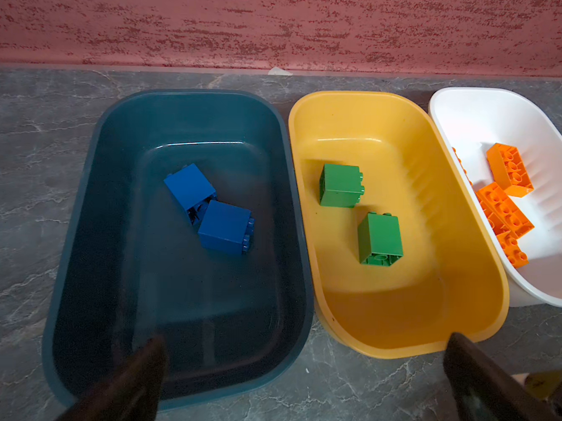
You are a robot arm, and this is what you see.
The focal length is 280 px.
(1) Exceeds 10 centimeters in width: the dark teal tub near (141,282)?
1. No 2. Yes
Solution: 2.
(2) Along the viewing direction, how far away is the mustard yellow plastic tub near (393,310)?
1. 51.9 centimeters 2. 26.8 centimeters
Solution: 2.
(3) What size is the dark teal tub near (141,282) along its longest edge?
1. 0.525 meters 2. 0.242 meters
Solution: 2.
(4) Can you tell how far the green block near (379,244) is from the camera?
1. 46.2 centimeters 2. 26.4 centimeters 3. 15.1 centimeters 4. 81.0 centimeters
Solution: 2.
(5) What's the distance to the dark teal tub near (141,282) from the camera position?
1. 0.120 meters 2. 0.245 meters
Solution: 2.
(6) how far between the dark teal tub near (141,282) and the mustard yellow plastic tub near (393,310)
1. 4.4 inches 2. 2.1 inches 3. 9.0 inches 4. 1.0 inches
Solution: 3.
